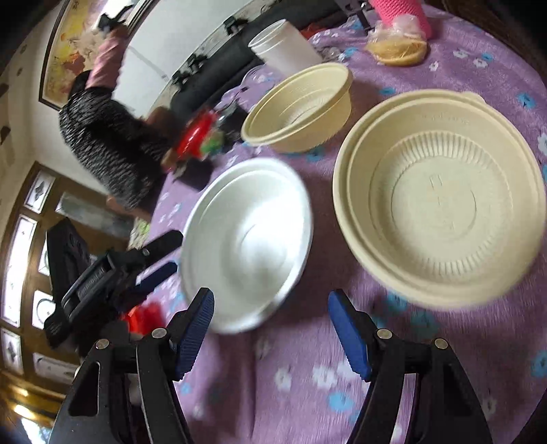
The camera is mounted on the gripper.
> Tell me the distance from the camera to the smaller cream bowl at pixel (301, 106). (Unit: cm) Tell me briefly.
Looks like 24.4 centimetres.
> Guess how far the large cream bowl at pixel (441, 202) is from the lens. (Unit: cm) Tell me briefly.
That's 11.5 centimetres.
> Could you figure out which of the surface at (323, 135) and the surface at (174, 214) is farther away? Tell me briefly.
The surface at (174, 214).
> Is the surface at (398, 334) out past 20 centimetres from the camera?
nope
> What depth does the camera see the surface at (222, 385) at (cm)? Tell me briefly.
Maybe 19.2 centimetres.
